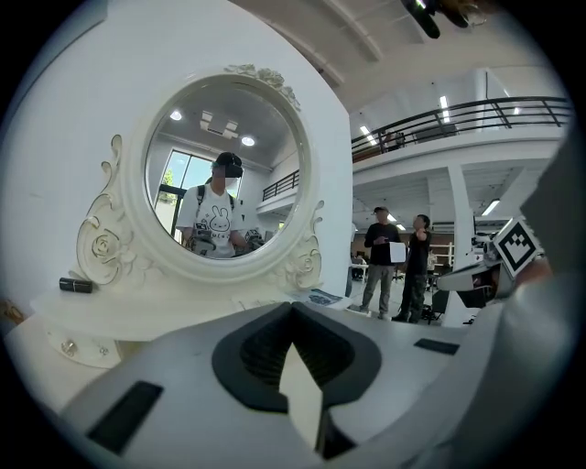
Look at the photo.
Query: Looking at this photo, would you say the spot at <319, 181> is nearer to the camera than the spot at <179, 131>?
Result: No.
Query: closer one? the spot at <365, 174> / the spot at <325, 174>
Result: spot at <325, 174>
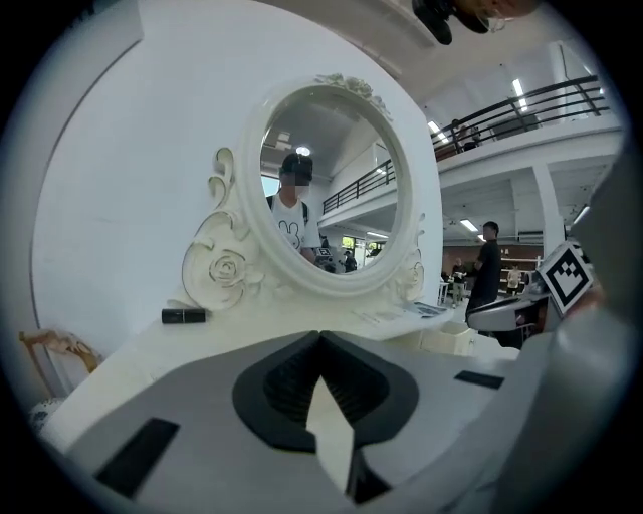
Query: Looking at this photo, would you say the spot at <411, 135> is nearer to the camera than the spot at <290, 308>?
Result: No.
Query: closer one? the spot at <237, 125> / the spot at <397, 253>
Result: spot at <237, 125>
